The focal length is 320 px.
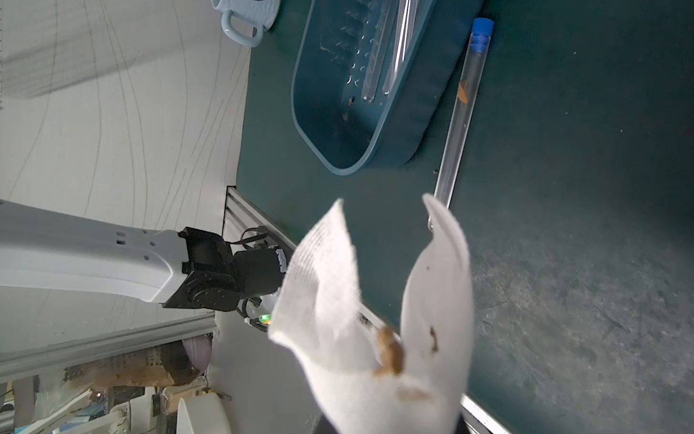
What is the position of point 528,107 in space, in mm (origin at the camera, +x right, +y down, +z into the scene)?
(127, -71, 206)

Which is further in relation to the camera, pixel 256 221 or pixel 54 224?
pixel 256 221

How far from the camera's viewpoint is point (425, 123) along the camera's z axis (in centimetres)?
26.8

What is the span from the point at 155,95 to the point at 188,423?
55.5cm

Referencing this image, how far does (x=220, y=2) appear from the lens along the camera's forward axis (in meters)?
0.487

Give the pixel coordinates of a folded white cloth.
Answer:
[386, 381]

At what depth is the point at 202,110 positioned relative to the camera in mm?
643

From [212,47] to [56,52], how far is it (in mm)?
219

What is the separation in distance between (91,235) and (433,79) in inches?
13.24

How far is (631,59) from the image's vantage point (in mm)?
158

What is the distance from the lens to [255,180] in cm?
60.5

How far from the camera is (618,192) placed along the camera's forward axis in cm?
16.6

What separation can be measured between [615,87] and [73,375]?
0.851 metres

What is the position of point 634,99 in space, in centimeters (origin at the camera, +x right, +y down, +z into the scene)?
(16.1, -6.1, 15.9)

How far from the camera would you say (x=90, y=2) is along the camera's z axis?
0.524 metres

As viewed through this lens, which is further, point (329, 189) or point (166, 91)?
point (166, 91)

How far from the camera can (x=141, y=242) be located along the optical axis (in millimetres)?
359
